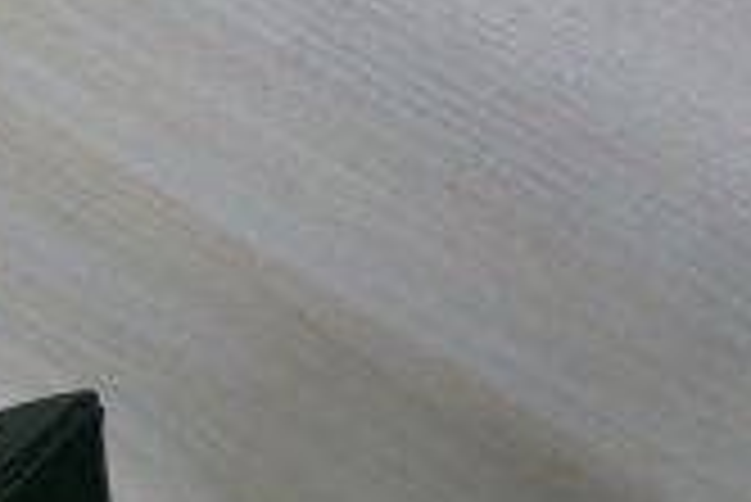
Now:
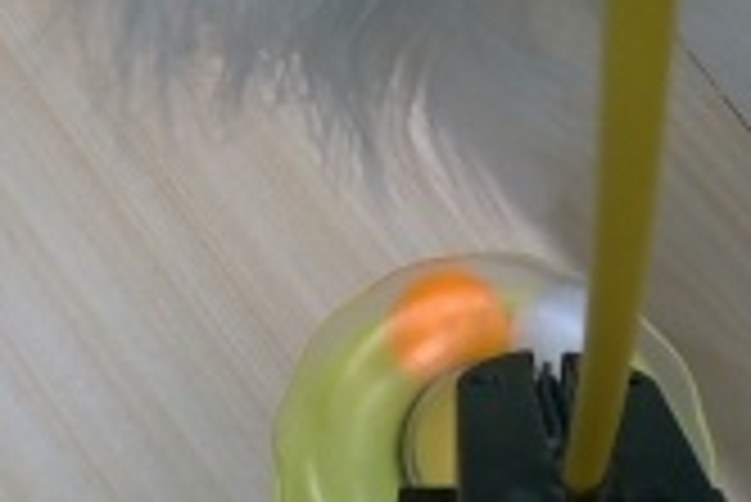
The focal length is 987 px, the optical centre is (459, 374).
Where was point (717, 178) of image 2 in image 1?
out of view
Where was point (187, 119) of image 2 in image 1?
out of view
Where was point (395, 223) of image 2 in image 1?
out of view
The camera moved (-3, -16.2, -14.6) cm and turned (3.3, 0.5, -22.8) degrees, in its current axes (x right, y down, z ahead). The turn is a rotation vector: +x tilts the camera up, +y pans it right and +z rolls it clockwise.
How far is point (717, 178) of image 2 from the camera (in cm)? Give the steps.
Match in image 1: out of view, so can't triangulate
Depth by eye ~ 32.6 cm
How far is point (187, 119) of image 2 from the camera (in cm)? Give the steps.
Match in image 1: out of view, so can't triangulate
Depth by eye ~ 32.4 cm
